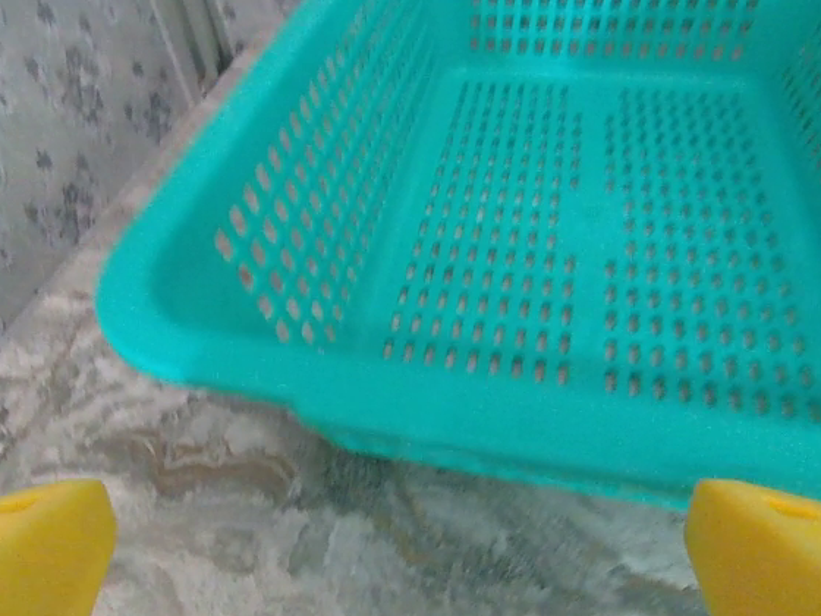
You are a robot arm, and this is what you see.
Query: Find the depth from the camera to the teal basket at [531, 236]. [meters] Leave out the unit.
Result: 0.283
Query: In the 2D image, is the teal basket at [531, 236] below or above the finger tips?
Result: above
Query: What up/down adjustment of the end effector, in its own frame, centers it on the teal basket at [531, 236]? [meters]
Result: down by 0.023
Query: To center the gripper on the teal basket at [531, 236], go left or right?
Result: right
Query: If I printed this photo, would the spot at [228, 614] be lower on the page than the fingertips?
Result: yes
